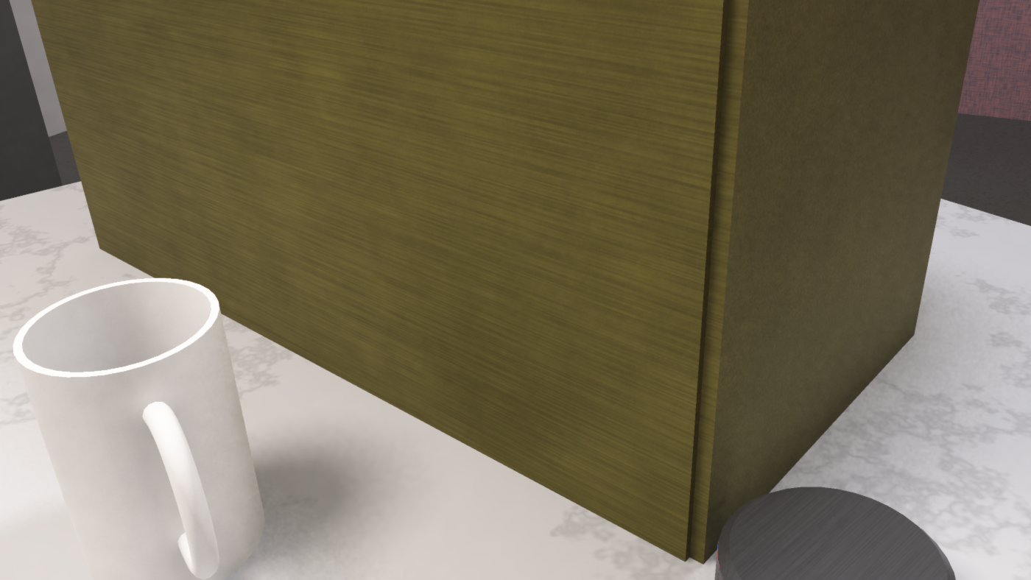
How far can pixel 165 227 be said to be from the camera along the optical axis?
60.2 cm

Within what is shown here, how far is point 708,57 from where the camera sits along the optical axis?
29.3 centimetres

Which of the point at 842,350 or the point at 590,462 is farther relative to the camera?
the point at 842,350

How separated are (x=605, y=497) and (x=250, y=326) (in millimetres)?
272

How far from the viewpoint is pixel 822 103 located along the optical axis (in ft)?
1.133

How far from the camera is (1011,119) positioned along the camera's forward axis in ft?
9.968

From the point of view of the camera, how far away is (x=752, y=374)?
0.370 metres

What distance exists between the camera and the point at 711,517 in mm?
382

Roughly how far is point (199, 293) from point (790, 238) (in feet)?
0.789

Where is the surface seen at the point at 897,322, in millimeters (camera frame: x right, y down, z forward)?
(209, 18, 508)

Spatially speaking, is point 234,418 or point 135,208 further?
point 135,208

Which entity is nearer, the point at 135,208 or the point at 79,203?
the point at 135,208

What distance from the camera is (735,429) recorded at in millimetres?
373

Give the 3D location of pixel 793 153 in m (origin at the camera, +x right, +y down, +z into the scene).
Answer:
(0.101, -0.050, 0.338)

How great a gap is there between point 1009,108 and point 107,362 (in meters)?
3.244

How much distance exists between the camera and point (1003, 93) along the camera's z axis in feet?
9.924

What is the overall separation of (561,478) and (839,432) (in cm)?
14.7
